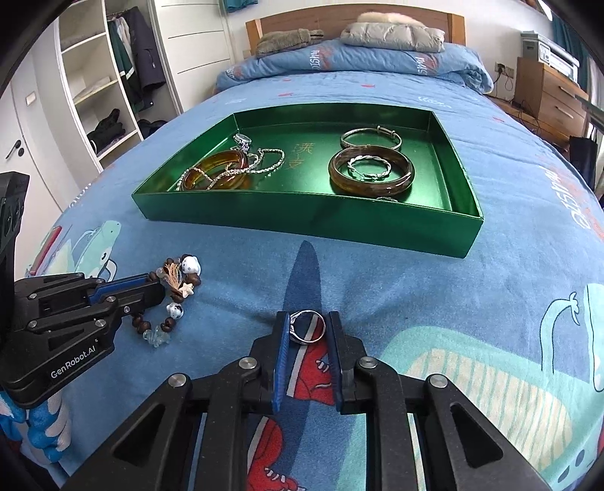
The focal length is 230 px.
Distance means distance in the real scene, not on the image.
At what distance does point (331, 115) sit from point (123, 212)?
31.5 centimetres

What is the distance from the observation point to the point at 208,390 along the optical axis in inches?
2.38

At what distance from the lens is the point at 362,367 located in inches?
2.85

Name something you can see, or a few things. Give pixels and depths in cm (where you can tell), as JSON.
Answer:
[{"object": "plain silver bangle", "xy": [370, 137]}, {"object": "green tray", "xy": [310, 219], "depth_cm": 14.2}, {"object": "twisted silver ring", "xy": [366, 166]}]

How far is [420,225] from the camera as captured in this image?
0.394 feet

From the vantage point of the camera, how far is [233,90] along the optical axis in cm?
85.9

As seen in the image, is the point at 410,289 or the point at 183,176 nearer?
the point at 410,289

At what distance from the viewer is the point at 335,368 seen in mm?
78

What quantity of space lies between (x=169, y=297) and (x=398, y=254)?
155 mm

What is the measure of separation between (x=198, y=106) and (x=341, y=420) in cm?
105.1

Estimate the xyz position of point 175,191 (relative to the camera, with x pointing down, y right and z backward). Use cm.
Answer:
(-5.4, -10.8, -16.3)

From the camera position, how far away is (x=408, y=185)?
0.540 ft

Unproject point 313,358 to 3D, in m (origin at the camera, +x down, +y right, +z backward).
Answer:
(0.049, 0.003, -0.106)

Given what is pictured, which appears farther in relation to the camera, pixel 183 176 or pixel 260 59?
pixel 260 59

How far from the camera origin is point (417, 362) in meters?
0.096

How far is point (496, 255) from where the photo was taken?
0.396 ft

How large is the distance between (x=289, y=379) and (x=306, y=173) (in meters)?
0.171
